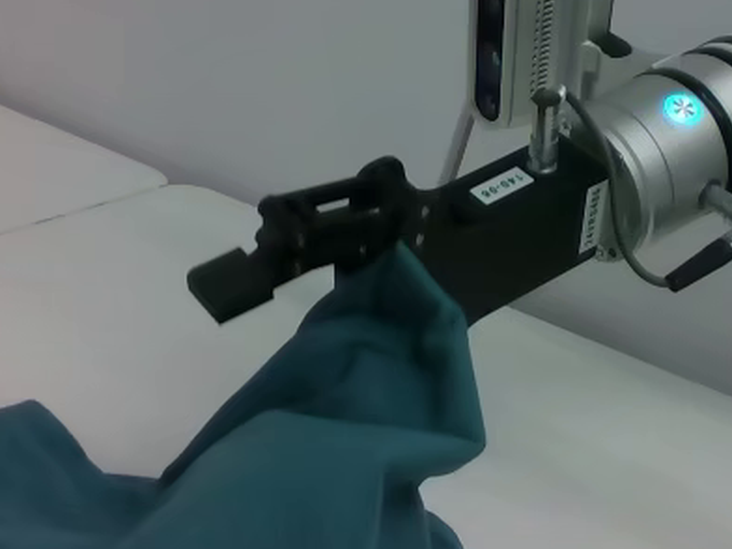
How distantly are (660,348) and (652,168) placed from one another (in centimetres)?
37.8

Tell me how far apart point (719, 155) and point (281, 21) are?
1.410 feet

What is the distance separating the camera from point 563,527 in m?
0.513

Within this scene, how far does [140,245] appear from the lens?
0.689 meters

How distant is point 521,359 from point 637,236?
0.919 ft

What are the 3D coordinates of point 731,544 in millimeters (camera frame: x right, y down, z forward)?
(174, 128, 547)

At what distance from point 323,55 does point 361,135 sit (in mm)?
61

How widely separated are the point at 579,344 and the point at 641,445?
0.444ft

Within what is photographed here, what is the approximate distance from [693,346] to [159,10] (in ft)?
1.442

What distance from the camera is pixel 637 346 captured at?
768mm

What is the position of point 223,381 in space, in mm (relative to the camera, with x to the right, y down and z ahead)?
(-69, 52, 549)

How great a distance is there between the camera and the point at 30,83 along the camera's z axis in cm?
87.3

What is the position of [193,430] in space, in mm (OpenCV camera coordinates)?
(-75, 68, 498)

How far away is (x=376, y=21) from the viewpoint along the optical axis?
756 millimetres

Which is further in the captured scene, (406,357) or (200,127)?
(200,127)

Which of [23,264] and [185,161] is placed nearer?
[23,264]

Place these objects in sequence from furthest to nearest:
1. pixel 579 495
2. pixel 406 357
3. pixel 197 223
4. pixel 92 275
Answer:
1. pixel 197 223
2. pixel 92 275
3. pixel 579 495
4. pixel 406 357

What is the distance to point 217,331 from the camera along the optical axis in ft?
1.972

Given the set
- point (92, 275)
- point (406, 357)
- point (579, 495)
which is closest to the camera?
point (406, 357)

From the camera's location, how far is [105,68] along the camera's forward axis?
2.774 ft

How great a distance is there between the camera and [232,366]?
56.7 centimetres

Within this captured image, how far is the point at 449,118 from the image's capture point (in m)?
0.756

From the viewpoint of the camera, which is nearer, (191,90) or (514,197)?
(514,197)
